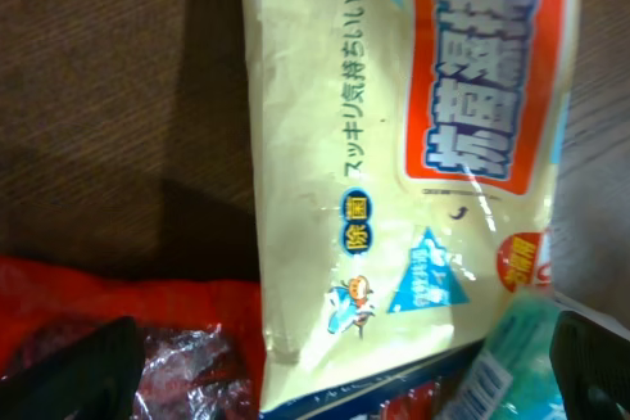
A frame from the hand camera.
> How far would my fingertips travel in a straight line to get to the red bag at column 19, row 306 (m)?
0.087 meters
